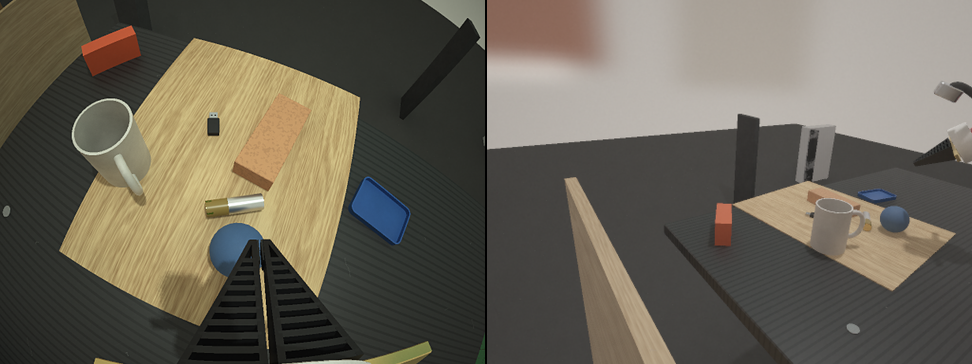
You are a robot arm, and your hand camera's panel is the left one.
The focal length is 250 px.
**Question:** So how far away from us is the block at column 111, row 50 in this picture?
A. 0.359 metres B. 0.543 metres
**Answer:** A

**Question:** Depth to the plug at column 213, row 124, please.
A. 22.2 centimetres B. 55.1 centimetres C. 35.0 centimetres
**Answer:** C

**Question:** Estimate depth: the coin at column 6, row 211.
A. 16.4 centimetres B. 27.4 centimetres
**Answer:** B

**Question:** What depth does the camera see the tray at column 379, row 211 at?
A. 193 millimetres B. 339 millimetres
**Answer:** B

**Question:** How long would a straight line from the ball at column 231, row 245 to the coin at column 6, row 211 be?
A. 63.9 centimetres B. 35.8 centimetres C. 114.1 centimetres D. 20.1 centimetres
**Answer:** B

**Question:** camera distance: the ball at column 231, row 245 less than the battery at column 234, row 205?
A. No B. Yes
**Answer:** B

